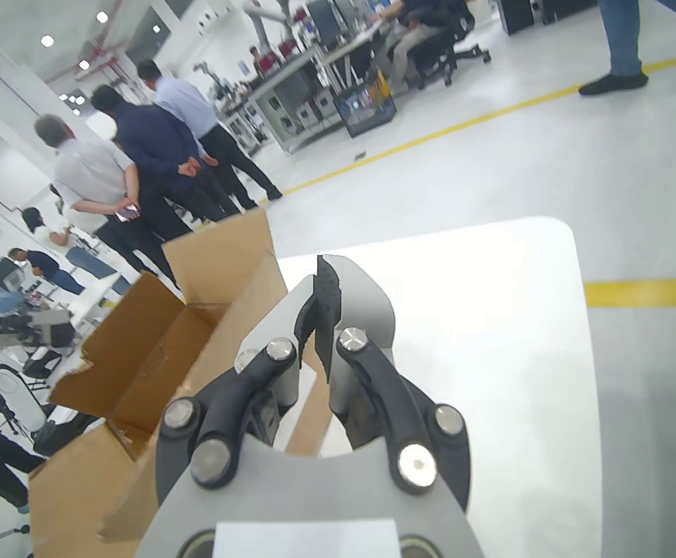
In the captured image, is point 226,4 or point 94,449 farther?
point 226,4

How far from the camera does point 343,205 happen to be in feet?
7.25

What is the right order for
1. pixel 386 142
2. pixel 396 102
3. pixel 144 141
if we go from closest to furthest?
pixel 144 141
pixel 386 142
pixel 396 102

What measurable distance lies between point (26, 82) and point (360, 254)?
6212 millimetres

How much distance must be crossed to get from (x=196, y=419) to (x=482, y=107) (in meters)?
2.75

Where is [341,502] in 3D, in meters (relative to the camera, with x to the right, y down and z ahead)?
(0.001, 0.044, 0.052)

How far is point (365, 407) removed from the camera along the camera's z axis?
8.0 centimetres

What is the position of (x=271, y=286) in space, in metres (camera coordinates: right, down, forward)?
(-0.082, 0.009, 0.317)

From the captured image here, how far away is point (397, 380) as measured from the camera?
2.99 inches

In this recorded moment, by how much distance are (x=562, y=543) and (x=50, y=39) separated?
712.9cm

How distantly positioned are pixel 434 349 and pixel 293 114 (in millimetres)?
4070

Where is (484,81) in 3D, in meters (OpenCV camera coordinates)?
(1.324, -1.791, 2.421)

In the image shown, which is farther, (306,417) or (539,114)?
(539,114)

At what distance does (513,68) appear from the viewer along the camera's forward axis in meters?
2.30

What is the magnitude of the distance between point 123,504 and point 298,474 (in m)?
0.19

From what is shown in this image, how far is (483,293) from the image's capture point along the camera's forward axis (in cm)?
39.0

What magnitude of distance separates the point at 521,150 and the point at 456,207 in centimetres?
53.2

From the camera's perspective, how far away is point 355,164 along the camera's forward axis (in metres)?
2.62

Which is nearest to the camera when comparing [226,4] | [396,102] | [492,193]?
[492,193]

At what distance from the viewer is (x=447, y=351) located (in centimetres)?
36.6

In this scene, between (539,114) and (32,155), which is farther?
(32,155)

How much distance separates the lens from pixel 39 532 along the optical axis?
0.736 ft

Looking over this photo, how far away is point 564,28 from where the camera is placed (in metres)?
2.32
